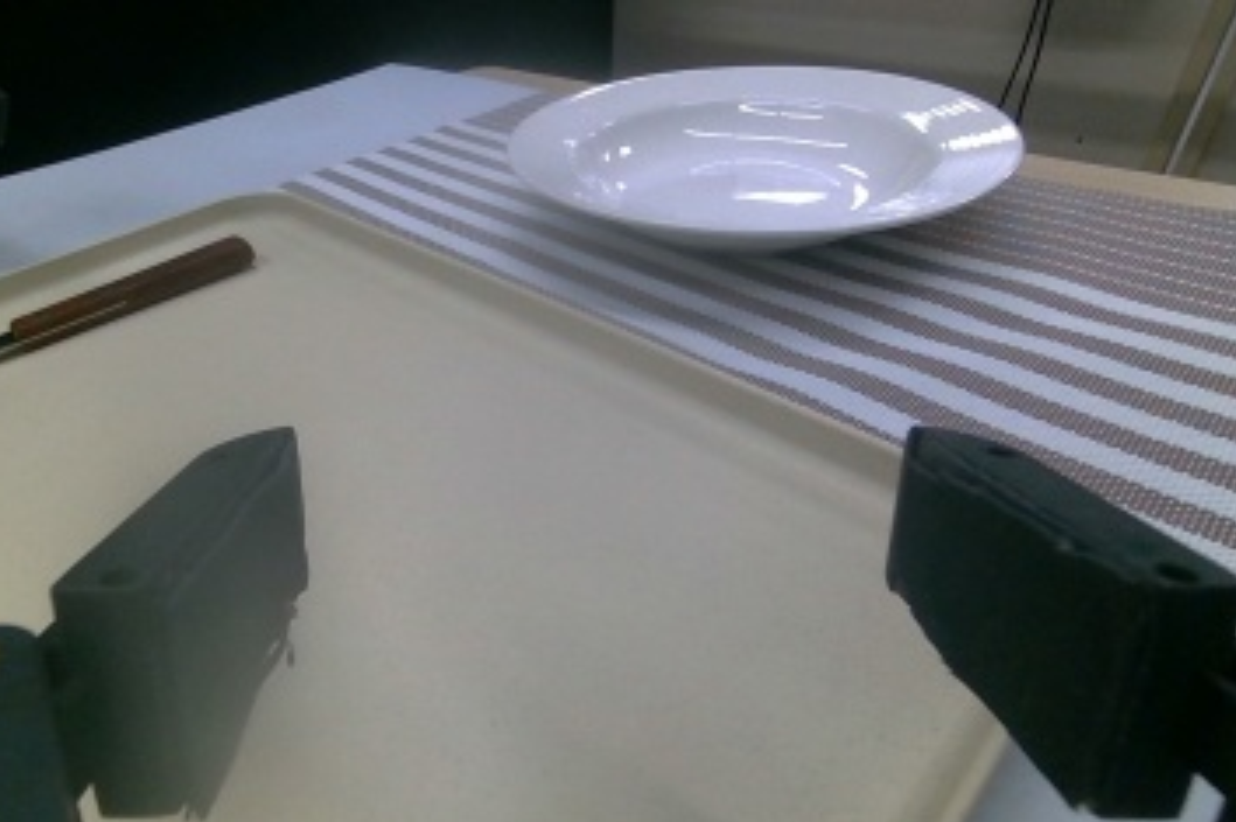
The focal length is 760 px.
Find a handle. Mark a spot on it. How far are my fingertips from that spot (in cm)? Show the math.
Where the fingertips would meet: at (587, 463), depth ~ 11.2 cm
Handle: at (215, 260), depth ~ 32.6 cm
Forward = object depth - fingertip depth = 32.6 - 11.2 = 21.4 cm
Right of the fingertips ~ -14.3 cm
Down from the fingertips ~ -7.5 cm
Distance = sqrt(forward**2 + right**2 + down**2) = sqrt(21.4**2 + (-14.3)**2 + (-7.5)**2) = 26.8 cm
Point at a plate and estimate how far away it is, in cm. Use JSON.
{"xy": [744, 159], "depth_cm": 38.3}
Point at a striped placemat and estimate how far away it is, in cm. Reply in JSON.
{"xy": [1045, 323], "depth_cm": 25.7}
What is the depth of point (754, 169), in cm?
37.0
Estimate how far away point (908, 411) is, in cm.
22.5
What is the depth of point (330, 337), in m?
0.28
